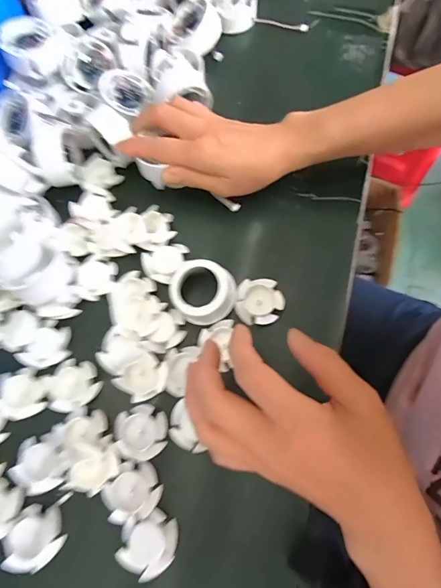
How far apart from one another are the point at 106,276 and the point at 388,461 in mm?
262

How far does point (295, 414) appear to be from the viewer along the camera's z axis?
0.627ft

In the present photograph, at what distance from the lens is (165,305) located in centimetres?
32.5

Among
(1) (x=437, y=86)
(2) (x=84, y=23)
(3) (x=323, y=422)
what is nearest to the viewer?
(3) (x=323, y=422)

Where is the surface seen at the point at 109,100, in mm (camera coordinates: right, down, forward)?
(-107, -188, 363)

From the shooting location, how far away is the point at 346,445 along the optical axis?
7.46 inches

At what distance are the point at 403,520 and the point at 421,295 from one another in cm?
102.0

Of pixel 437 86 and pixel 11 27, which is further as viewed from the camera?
pixel 11 27

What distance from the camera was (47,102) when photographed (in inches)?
15.42

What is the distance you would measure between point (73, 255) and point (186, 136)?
0.150 metres

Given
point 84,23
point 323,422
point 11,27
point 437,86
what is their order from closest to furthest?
point 323,422 < point 437,86 < point 11,27 < point 84,23

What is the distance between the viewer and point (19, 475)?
0.292 meters

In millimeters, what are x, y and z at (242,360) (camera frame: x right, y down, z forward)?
(12, 38, 212)

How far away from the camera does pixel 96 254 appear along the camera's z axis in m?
0.347

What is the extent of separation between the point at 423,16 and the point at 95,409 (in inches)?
33.10

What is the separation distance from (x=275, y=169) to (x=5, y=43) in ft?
0.985

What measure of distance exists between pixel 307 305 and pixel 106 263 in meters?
0.239

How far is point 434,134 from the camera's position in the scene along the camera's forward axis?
0.308 metres

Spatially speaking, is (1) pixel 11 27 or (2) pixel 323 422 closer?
(2) pixel 323 422

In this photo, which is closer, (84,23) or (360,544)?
(360,544)

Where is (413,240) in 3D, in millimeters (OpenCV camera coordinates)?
(570, -160, 1106)

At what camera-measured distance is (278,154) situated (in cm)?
31.2

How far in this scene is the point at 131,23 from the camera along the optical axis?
1.255ft
